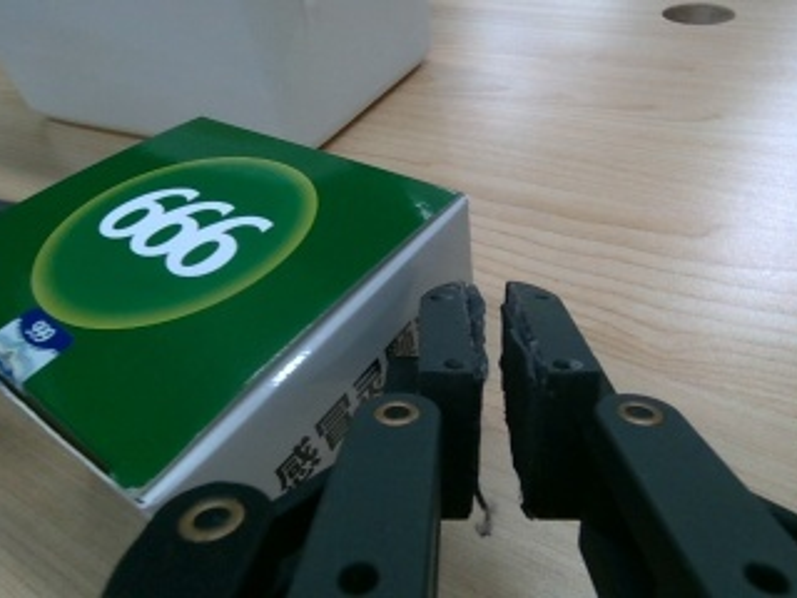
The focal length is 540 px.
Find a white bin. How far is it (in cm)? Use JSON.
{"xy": [202, 48], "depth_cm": 24.1}
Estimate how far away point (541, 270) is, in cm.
20.1
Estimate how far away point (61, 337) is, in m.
0.094
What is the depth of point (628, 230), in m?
0.214
